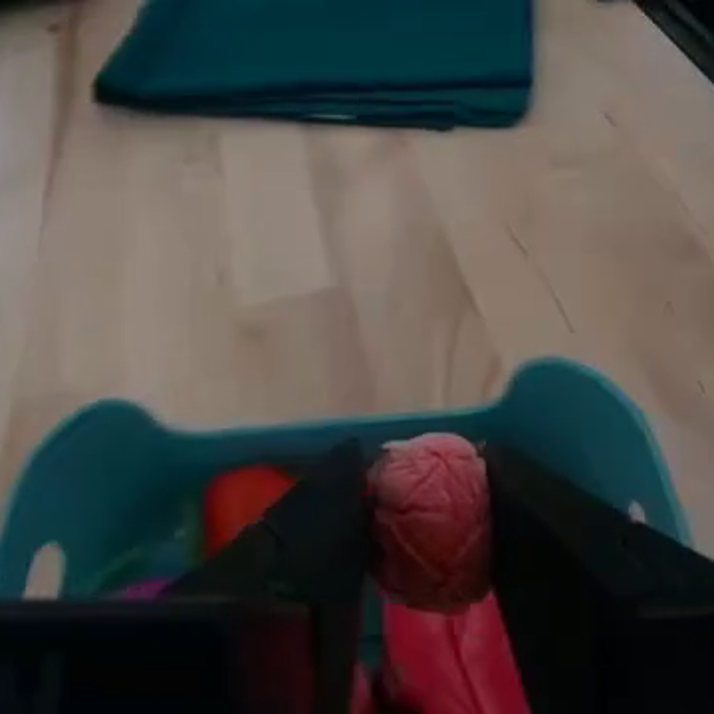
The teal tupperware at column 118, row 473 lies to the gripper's left.
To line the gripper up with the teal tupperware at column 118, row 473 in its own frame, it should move 80 millimeters to the left and 35 millimeters down.
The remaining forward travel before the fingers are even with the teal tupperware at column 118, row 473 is 63 millimeters.
